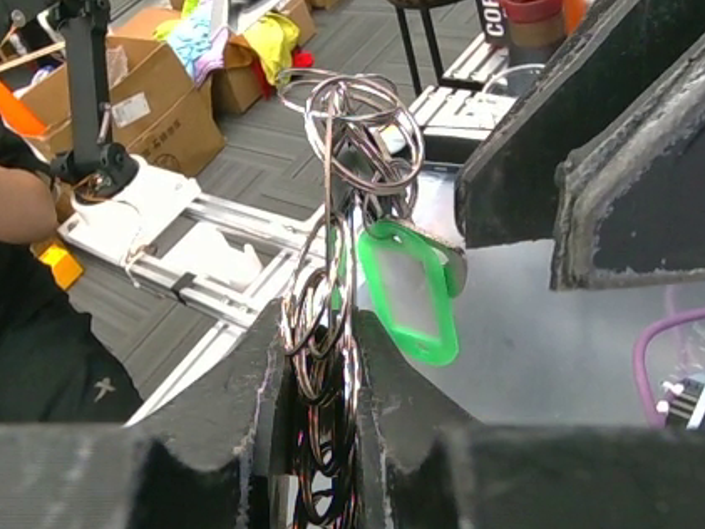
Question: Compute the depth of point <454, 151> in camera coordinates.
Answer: Somewhere near 79.4cm.

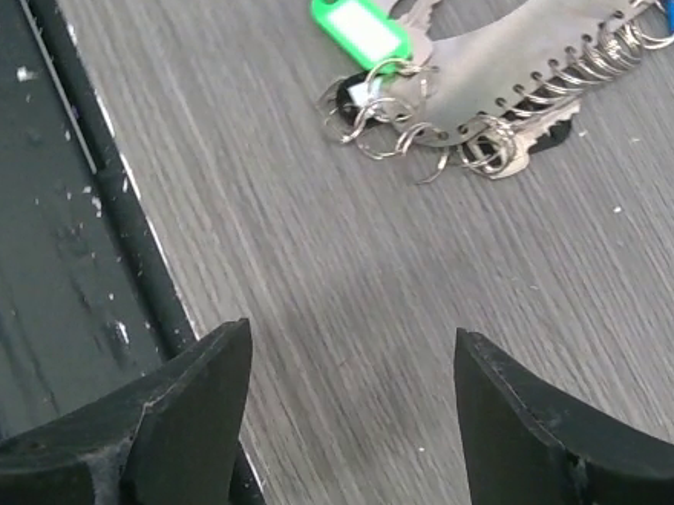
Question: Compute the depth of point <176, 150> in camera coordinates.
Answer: Somewhere near 23.0cm.

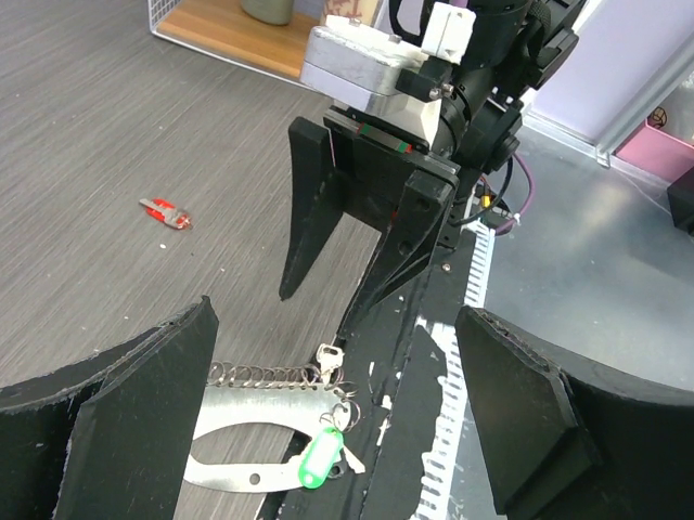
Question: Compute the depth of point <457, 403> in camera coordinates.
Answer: Somewhere near 40.0cm.

